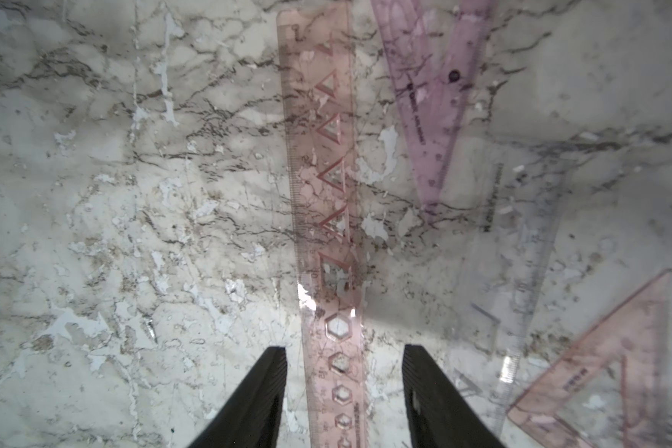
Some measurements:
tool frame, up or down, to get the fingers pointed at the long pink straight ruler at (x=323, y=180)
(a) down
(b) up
b
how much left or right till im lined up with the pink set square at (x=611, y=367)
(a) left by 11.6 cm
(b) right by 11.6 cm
b
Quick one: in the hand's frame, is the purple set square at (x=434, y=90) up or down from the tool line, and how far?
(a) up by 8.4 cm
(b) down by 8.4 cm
a
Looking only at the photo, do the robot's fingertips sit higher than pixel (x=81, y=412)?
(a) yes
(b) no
a
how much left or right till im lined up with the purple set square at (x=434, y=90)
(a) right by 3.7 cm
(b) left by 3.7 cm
a
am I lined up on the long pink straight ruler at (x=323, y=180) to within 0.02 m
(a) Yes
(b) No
b
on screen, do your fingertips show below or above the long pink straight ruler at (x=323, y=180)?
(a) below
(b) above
a
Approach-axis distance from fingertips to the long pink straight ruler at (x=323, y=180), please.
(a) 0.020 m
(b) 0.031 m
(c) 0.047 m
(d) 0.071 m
c
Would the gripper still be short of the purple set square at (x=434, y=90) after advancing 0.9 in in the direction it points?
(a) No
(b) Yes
b
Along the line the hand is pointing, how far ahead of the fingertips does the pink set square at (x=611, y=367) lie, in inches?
0.4 in
